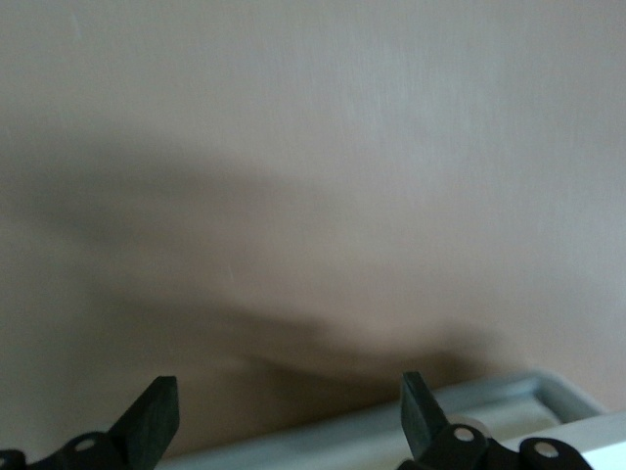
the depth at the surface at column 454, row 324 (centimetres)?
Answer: 20.6 cm or so.
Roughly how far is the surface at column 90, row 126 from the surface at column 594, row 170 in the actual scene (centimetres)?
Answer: Estimated: 23.8 cm.
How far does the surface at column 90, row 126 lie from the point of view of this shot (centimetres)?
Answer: Depth: 15.7 cm.
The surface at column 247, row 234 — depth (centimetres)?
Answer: Approximately 17.8 cm.
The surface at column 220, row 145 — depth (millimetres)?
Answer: Approximately 165 mm.
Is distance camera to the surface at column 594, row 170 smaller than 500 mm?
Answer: yes
